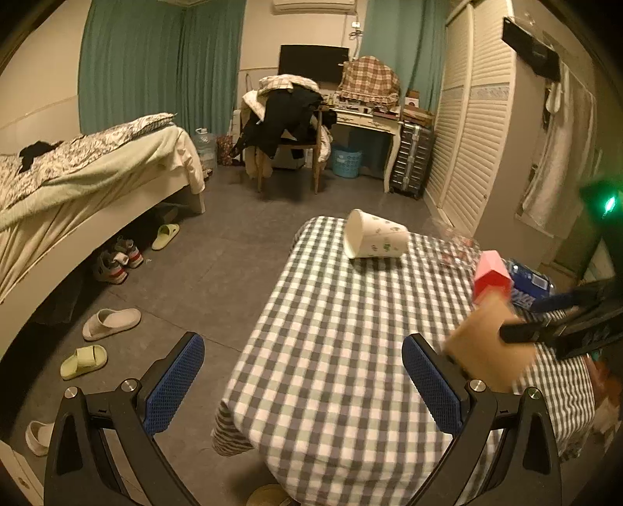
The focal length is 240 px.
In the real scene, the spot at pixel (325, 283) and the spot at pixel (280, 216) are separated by 128.6 cm, point to point.
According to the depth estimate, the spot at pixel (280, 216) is 153.0 cm from the camera.
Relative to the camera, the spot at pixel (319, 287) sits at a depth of 29.6 cm.
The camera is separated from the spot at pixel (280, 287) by 29.5 cm.
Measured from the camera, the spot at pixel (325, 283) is 30.3 cm away.
